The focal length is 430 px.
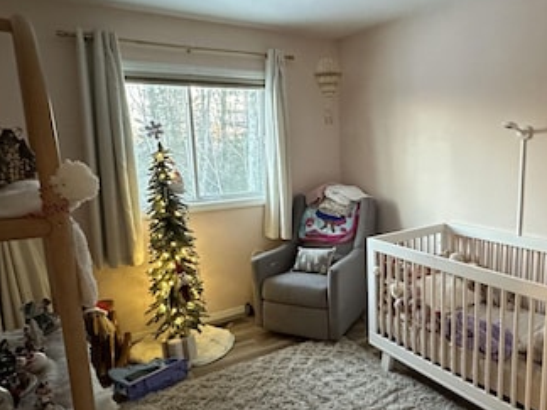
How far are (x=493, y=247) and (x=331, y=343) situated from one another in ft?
4.36

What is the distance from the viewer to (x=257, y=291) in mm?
3409

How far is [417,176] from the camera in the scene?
10.5 feet

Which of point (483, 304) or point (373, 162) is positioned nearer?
point (483, 304)

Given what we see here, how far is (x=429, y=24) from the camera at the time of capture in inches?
116

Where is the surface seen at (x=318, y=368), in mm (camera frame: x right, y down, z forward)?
(316, 1052, 2759)

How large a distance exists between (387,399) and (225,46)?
278 cm

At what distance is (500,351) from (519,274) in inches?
33.0

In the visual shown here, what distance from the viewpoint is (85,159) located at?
3.19 m

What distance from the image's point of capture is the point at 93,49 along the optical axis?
3131mm

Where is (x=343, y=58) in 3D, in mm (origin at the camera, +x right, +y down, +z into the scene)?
(666, -1312, 3841)

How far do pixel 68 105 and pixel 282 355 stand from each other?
2193 mm

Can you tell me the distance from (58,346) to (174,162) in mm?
2186

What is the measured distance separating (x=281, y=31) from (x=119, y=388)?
283 centimetres

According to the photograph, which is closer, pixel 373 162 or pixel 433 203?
pixel 433 203

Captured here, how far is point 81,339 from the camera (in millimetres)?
975

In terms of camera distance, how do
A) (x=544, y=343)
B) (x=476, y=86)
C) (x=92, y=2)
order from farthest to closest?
(x=92, y=2) → (x=476, y=86) → (x=544, y=343)

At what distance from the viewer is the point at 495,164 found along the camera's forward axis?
2556 mm

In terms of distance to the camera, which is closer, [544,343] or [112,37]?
[544,343]

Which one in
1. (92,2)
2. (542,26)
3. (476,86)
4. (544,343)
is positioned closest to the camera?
(544,343)

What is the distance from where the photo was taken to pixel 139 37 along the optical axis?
328cm

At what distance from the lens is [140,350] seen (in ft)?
10.7

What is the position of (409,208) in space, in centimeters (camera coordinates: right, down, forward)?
(112, 3, 333)
